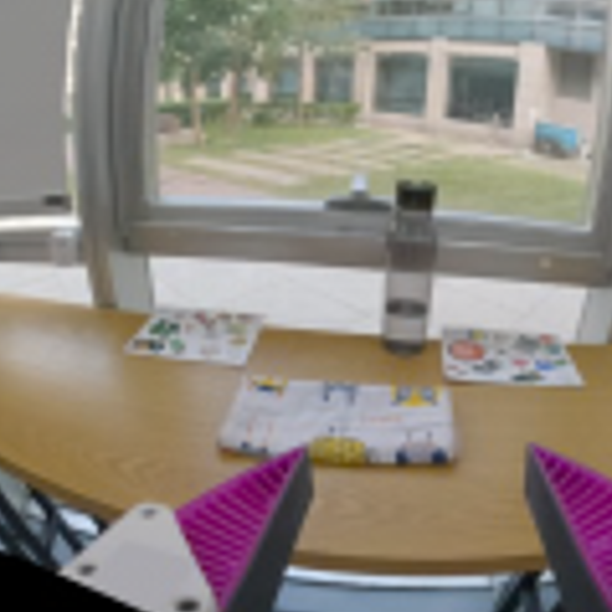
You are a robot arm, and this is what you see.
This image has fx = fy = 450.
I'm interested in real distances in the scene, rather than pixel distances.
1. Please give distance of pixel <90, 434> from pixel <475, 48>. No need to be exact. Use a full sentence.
The distance of pixel <90, 434> from pixel <475, 48> is about 0.79 m.
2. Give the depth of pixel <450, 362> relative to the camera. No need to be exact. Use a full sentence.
The camera sees pixel <450, 362> at a depth of 0.64 m.
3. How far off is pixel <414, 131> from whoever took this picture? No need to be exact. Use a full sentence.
The range from the camera to pixel <414, 131> is 0.68 m.
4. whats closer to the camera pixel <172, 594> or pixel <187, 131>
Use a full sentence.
When pixel <172, 594> and pixel <187, 131> are compared by distance to the camera, the closer is pixel <172, 594>.
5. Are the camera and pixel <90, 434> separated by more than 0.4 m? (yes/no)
Yes
